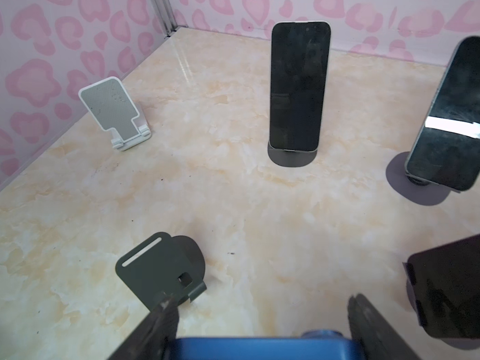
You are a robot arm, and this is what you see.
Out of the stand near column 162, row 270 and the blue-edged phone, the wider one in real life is the stand.
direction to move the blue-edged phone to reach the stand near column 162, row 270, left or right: left
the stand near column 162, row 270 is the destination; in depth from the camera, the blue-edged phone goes farther
